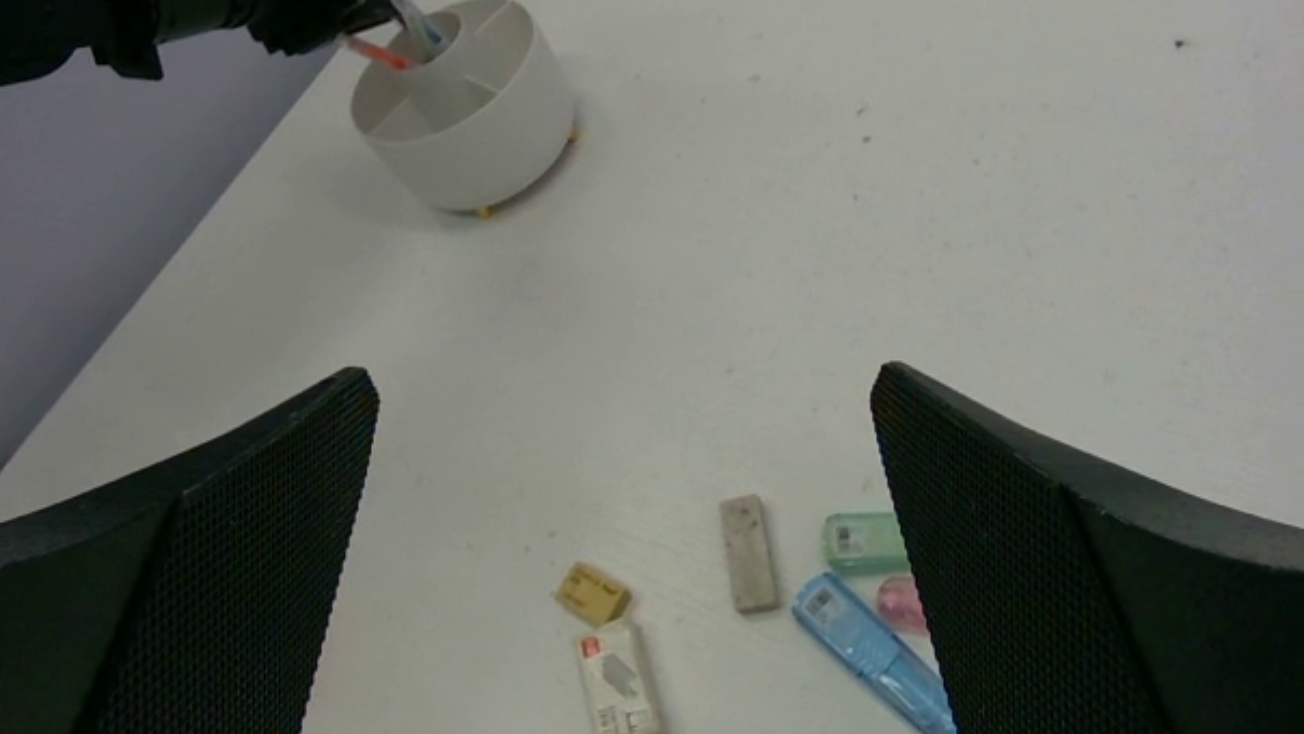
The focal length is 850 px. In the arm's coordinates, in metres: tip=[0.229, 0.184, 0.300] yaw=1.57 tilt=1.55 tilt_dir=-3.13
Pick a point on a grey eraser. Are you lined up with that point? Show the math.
Grey eraser: at (745, 551)
Spot straight below the gripper: (872, 704)
Gap right in the image ≈ -0.047 m
Gap up in the image ≈ 0.070 m
Image right, in the arm's axes = (cos(yaw), sin(yaw)) = (cos(1.57), sin(1.57)) = (0.001, 1.000)
Image up, in the arm's axes = (-sin(yaw), cos(yaw)) = (-1.000, 0.001)
Move = gap right × image right + gap up × image up = -0.047 × (0.001, 1.000) + 0.070 × (-1.000, 0.001) = (-0.070, -0.047) m
New position = tip + move = (0.229, 0.184) + (-0.070, -0.047) = (0.159, 0.137) m
Distance to move = √((-0.070)² + (-0.047)²) = 0.084 m
Lined up (within 0.02 m)? 0.084 ≥ 0.02, so no
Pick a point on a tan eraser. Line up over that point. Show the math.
Tan eraser: at (592, 592)
Spot straight below the gripper: (872, 704)
Gap right in the image ≈ -0.126 m
Gap up in the image ≈ 0.059 m
Image right, in the arm's axes = (cos(yaw), sin(yaw)) = (cos(1.57), sin(1.57)) = (0.001, 1.000)
Image up, in the arm's axes = (-sin(yaw), cos(yaw)) = (-1.000, 0.001)
Move = gap right × image right + gap up × image up = -0.126 × (0.001, 1.000) + 0.059 × (-1.000, 0.001) = (-0.059, -0.126) m
New position = tip + move = (0.229, 0.184) + (-0.059, -0.126) = (0.170, 0.058) m
Distance to move = √((-0.059)² + (-0.126)²) = 0.139 m
Lined up already (within 0.02 m)? 0.139 ≥ 0.02, so no
